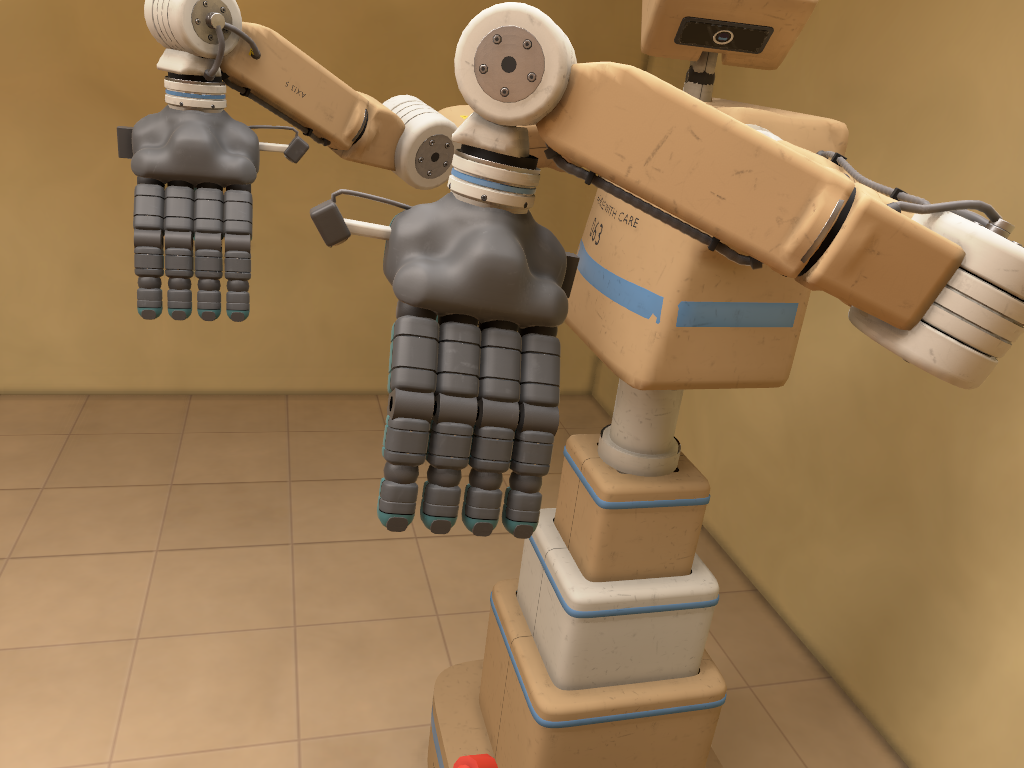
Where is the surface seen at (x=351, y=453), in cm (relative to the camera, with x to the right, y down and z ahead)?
(-56.9, 24.7, 285.6)

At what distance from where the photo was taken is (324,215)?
51.7cm

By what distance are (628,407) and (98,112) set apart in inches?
92.03

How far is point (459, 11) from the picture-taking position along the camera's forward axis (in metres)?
2.842

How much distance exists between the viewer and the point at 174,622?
1965 mm

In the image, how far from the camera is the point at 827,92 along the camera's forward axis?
2.087 m

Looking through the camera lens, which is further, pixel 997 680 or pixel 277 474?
pixel 277 474

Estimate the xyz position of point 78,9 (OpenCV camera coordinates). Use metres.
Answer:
(-1.373, -1.186, 2.549)

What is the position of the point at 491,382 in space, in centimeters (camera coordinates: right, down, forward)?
(-1.3, -0.1, 52.0)

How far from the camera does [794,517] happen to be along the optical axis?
87.05 inches

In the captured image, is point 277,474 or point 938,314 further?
point 277,474

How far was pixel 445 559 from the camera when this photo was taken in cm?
233.6

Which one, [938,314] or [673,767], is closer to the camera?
[938,314]

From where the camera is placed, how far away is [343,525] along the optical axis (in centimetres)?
243.5

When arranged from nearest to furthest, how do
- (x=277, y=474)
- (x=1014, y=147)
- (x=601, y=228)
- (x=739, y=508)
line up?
1. (x=601, y=228)
2. (x=1014, y=147)
3. (x=739, y=508)
4. (x=277, y=474)

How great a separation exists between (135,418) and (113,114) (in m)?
1.048

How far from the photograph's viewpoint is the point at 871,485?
1.928 m

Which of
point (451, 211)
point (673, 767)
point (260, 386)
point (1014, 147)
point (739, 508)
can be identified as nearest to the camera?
point (451, 211)

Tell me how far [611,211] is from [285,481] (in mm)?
1849

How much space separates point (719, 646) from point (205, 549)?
142.7 cm

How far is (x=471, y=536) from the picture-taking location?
2.461 m

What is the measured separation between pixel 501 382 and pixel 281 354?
2.799 metres

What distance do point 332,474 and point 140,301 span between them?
1.946 m
